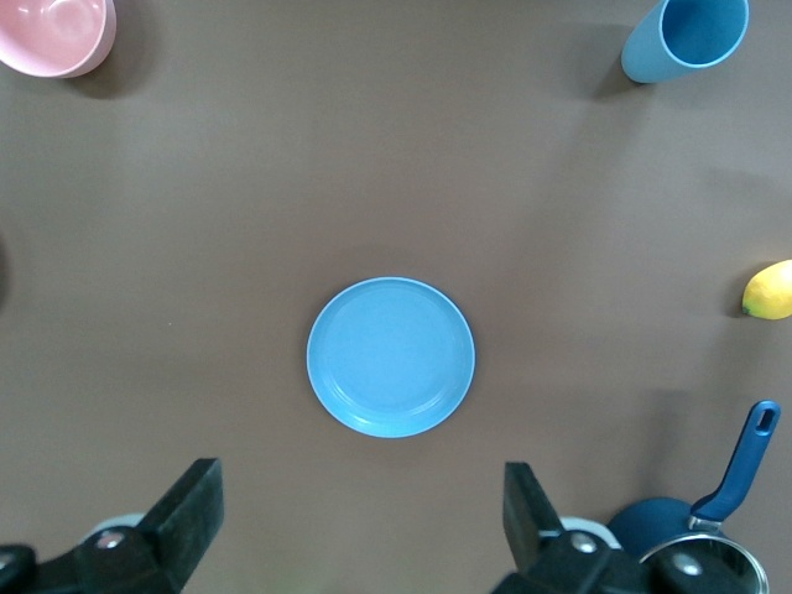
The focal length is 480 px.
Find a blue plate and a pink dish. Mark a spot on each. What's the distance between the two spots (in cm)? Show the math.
Blue plate: at (391, 353), depth ~ 58.5 cm
Pink dish: at (51, 37), depth ~ 52.1 cm
Difference in the image plane ~ 51.2 cm
Depth difference = 58.5 - 52.1 = 6.4 cm
Total distance = sqrt(difference in the image plane**2 + depth difference**2) = sqrt(51.2**2 + 6.4**2) = 51.6 cm
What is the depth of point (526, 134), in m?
0.54
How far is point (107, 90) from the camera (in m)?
0.54
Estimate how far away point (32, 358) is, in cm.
59.4
